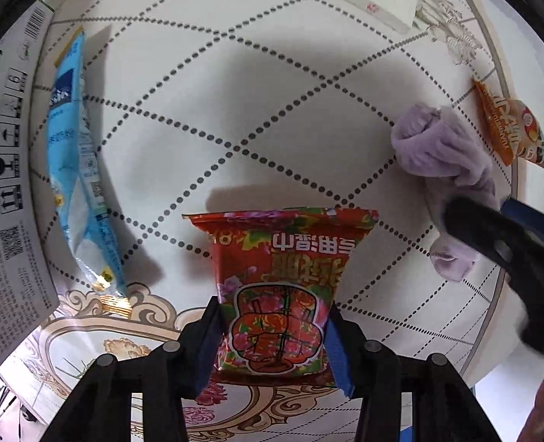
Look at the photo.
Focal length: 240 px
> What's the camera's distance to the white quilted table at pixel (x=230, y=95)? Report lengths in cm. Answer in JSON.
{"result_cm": 9.5}
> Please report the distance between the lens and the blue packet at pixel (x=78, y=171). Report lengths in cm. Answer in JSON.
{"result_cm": 7.7}
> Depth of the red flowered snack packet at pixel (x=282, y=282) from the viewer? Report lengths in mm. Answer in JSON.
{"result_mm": 90}
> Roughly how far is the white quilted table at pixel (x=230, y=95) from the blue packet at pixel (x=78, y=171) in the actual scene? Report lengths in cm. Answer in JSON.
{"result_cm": 7.8}
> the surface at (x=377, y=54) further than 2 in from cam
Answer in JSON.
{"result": true}
